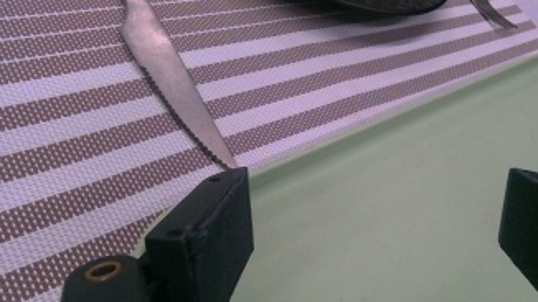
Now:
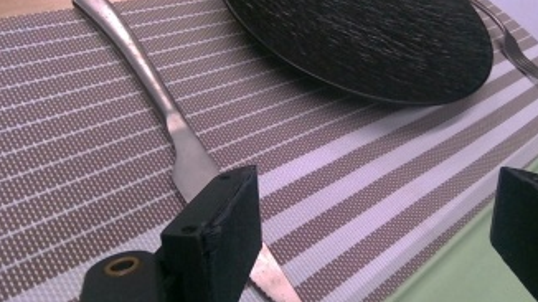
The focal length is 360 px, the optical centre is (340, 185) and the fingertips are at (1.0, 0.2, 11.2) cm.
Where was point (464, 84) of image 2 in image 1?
[418, 5]
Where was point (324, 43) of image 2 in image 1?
out of view
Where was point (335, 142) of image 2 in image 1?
[286, 36]
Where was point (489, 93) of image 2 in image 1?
[446, 27]
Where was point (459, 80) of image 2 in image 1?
[414, 2]
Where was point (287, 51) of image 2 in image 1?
out of view
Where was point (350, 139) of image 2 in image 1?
[301, 36]
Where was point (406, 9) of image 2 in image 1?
out of view
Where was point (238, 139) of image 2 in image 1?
[191, 16]
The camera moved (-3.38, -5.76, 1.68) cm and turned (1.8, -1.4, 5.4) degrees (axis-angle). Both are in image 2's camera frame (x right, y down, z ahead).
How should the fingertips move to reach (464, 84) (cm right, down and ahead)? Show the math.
In image 1: (418, 5)
Lens distortion: small
Corrected for the turn = (418, 5) rotated by (-1.8, 1.4, -5.4) degrees = (409, 11)
Disparity in y = 11 − 84 = -73 px
Pixels from centre = 11 − 185 = -174 px
Depth = (focal length × move down − pixels from centre × move ahead) ÷ disparity = (360 × (-5.76) − (-174) × 1.68) ÷ (-73) = (-2073.6 − (-292.32)) ÷ (-73) = -1781.28 ÷ (-73) = 24.4 cm
Right of the camera = (x − centre x) × depth ÷ focal length = (464 − 340) × 24.4 ÷ 360 = 8.4 cm
Down from the camera = (y − centre y) × depth ÷ focal length = (84 − 185) × 24.4 ÷ 360 = -6.8 cm
From the fingertips = (right, down, depth) − fingertips = (8.4, -6.8, 24.4) − (1.0, 0.2, 11.2) = (7.4, -7.0, 13.2) cm
Would the fingertips close on that exact spot? no
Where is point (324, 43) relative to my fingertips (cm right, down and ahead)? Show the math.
In image 1: out of view, so can't triangulate
Depth by eye ≈ 23.9 cm
Right of the camera = (x − centre x) × depth ÷ focal length = (324 − 340) × 23.9 ÷ 360 = -1.1 cm
Down from the camera = (y − centre y) × depth ÷ focal length = (43 − 185) × 23.9 ÷ 360 = -9.4 cm
From the fingertips = (right, down, depth) − fingertips = (-1.1, -9.4, 23.9) − (1.0, 0.2, 11.2) = (-2.1, -9.6, 12.7) cm
Would the fingertips close on that exact spot? no
